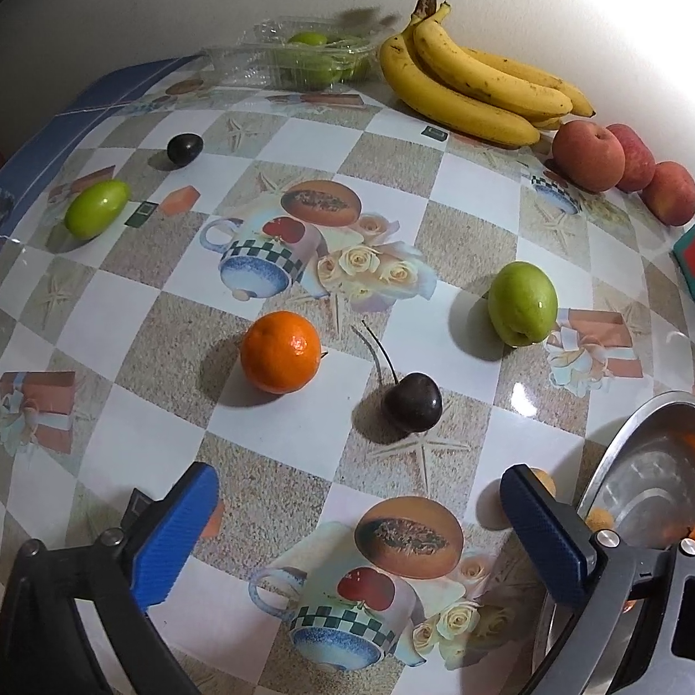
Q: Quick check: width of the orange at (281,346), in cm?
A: Approx. 3.6 centimetres.
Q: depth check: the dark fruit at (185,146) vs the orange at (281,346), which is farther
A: The dark fruit.
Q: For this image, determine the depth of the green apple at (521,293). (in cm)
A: Approx. 15.3 centimetres.
